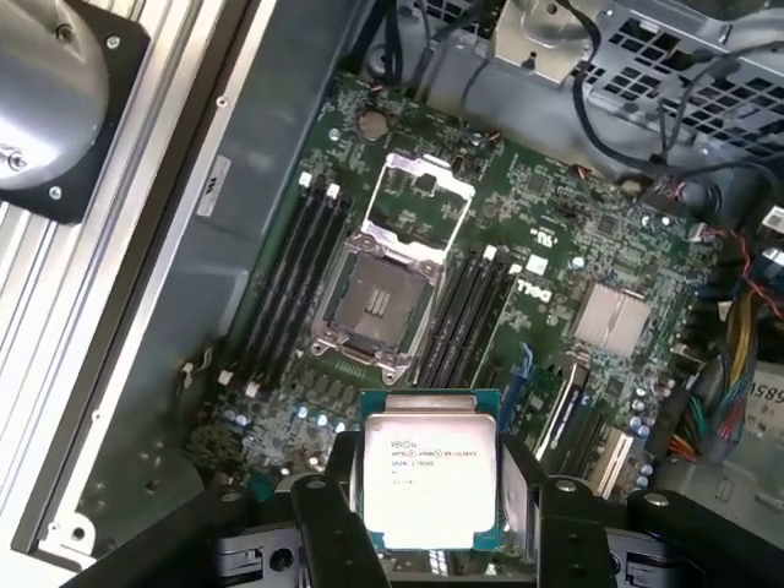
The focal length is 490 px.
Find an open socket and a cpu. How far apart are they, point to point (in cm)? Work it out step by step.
Open socket: at (374, 300), depth ≈ 34.3 cm
Cpu: at (429, 479), depth ≈ 15.2 cm
Offset across the image ≈ 6.1 cm
Depth offset = 34.3 − 15.2 = 19.1 cm
Total distance = √(offset across the image² + depth offset²) = √(6.1² + 19.1²) = 20.1 cm
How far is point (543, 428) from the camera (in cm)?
28.0
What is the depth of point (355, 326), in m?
0.343
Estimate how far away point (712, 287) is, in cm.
34.0
